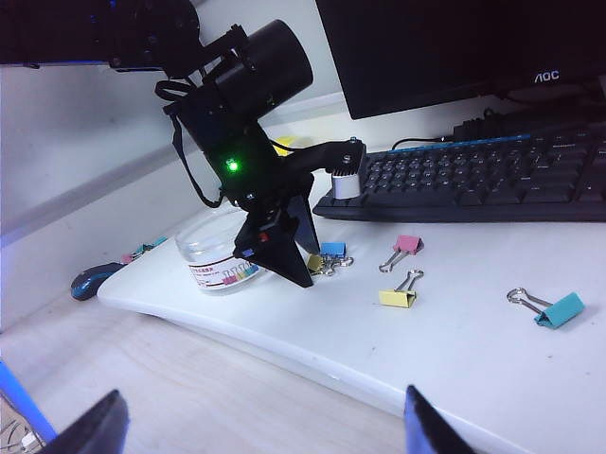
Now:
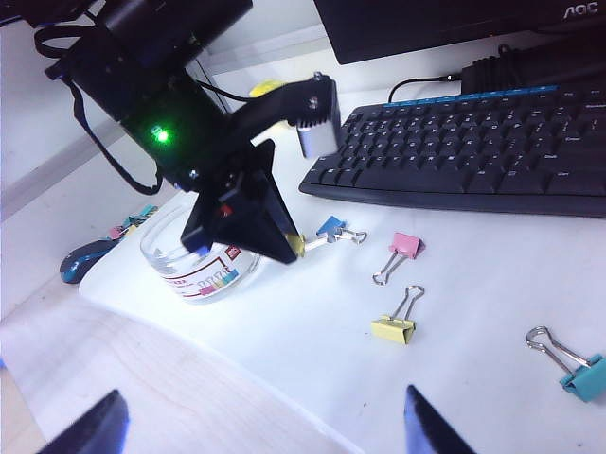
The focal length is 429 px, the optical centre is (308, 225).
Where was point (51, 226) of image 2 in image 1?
[68, 247]
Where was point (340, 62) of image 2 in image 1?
[353, 119]
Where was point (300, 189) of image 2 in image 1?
[314, 212]
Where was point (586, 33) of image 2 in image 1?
[554, 102]
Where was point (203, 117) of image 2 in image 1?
moved
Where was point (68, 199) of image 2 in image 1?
[89, 224]
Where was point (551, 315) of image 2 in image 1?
[526, 280]
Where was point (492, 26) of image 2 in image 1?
[479, 88]
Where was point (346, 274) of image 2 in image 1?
[355, 267]
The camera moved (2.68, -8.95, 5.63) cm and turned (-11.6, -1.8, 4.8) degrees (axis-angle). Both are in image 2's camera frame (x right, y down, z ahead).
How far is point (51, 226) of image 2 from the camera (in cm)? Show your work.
In image 1: (68, 247)
Lens distortion: small
Corrected for the turn = (68, 247) rotated by (11.6, 1.8, -4.8) degrees = (83, 179)
Parallax in y = 179 - 226 = -47 px
Pixels from centre = 179 - 225 = -46 px
Depth = (focal length * move down - pixels from centre * move ahead) / parallax = (429 * (-8.95) - (-46) * 5.63) / (-47) = (-3839.55 - (-258.98)) / (-47) = -3580.57 / (-47) = 76.2 cm
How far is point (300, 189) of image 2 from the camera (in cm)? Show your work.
In image 1: (314, 212)
Lens distortion: small
Corrected for the turn = (314, 212) rotated by (11.6, 1.8, -4.8) degrees = (323, 122)
Parallax in y = 122 - 189 = -67 px
Pixels from centre = 122 - 225 = -103 px
Depth = (focal length * move down - pixels from centre * move ahead) / parallax = (429 * (-8.95) - (-103) * 5.63) / (-67) = (-3839.55 - (-579.89)) / (-67) = -3259.66 / (-67) = 48.7 cm
